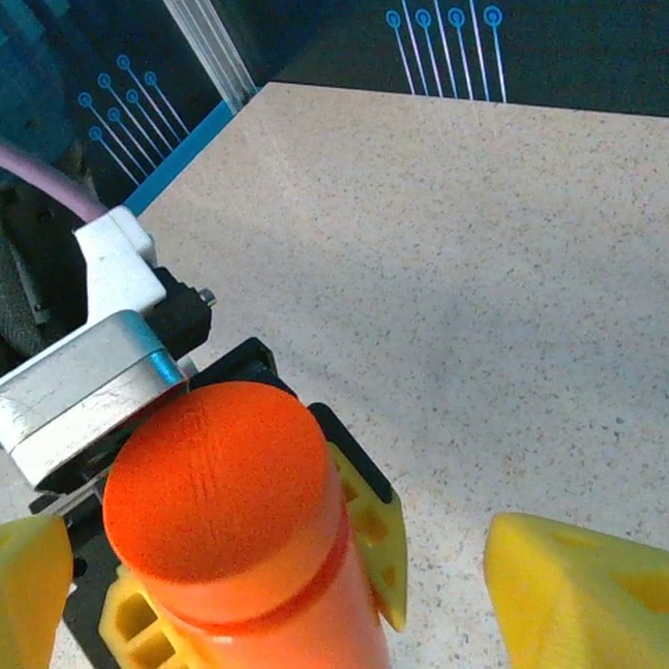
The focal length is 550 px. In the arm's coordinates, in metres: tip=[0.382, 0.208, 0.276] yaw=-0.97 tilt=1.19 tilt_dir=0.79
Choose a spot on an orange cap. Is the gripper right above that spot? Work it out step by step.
Orange cap: pixel (218, 481)
Spot straight below the gripper: (276, 542)
Offset right in the image ≈ -0.009 m
Offset up in the image ≈ 0.011 m
Image right, in the arm's axes = (cos(yaw), sin(yaw)) = (cos(-0.97), sin(-0.97)) = (0.565, -0.825)
Image up, in the arm's axes = (-sin(yaw), cos(yaw)) = (0.825, 0.565)
Move = offset right × image right + offset up × image up = -0.009 × (0.565, -0.825) + 0.011 × (0.825, 0.565) = (0.004, 0.014) m
Goal = tip + move = (0.382, 0.208) + (0.004, 0.014) = (0.386, 0.222) m
Length of the move = √(0.004² + 0.014²) = 0.015 m
Lined up (within 0.02 m)? 0.015 < 0.02, so yes
